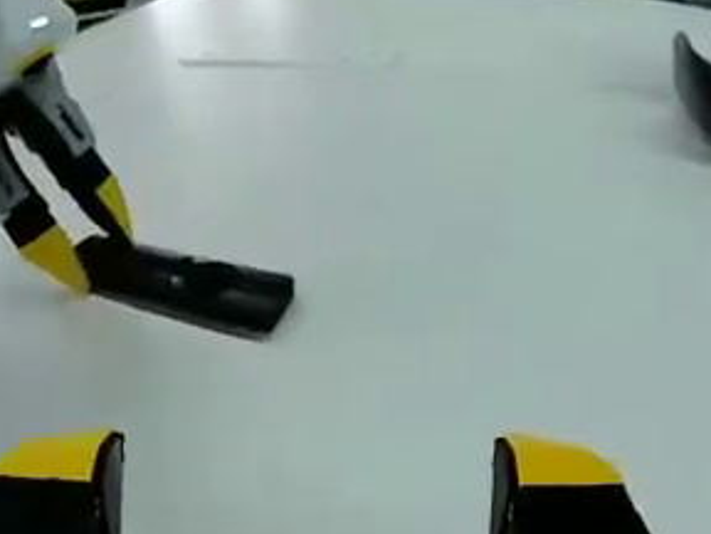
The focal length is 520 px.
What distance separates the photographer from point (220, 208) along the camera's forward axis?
348mm

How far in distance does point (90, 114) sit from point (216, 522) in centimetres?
48.7

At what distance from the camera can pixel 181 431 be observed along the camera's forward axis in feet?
0.702

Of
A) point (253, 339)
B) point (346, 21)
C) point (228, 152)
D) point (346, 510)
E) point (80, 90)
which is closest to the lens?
point (346, 510)

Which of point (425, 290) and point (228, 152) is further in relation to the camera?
point (228, 152)

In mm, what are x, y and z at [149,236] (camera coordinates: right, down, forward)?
(-136, -18, 327)

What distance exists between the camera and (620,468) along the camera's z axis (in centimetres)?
18.5

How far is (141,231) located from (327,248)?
0.129m

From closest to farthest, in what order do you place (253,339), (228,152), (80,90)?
1. (253,339)
2. (228,152)
3. (80,90)

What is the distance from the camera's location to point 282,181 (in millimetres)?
370

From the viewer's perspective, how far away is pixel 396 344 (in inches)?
9.80

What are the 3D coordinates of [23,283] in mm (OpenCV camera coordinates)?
(-214, 17, 292)

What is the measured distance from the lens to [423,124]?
425 millimetres

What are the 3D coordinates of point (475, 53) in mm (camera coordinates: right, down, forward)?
(147, -247, 569)

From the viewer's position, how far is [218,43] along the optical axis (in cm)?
68.6

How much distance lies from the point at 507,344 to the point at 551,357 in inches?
0.89

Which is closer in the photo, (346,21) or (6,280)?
(6,280)

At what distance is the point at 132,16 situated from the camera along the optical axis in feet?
3.151

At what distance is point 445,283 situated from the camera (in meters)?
0.279

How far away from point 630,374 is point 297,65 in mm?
491

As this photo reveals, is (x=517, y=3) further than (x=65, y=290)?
Yes

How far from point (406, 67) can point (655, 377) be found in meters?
0.430

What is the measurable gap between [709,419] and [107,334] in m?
0.304
